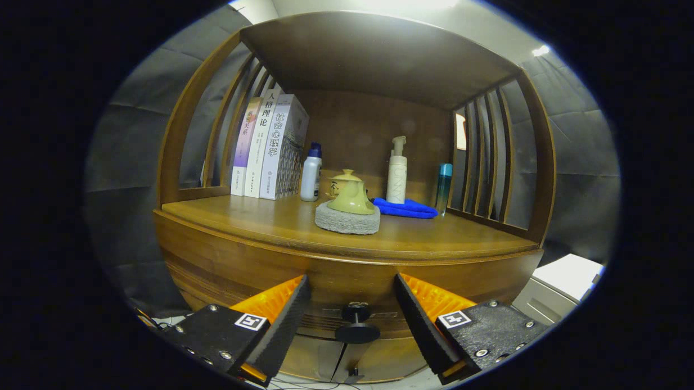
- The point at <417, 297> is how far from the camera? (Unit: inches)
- 4.0 in.
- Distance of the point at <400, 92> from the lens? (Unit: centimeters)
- 42.4 cm.
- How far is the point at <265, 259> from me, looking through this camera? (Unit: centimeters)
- 13.6 cm.
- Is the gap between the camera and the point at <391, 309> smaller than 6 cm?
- No.
